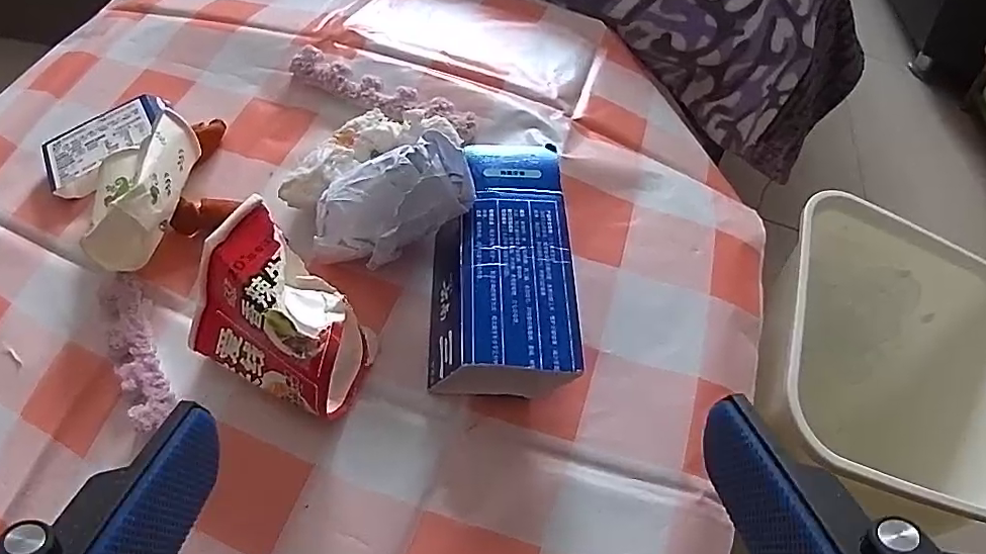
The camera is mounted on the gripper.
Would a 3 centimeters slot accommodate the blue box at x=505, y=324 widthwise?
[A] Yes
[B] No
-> B
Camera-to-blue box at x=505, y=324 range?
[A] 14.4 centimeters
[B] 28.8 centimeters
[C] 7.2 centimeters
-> B
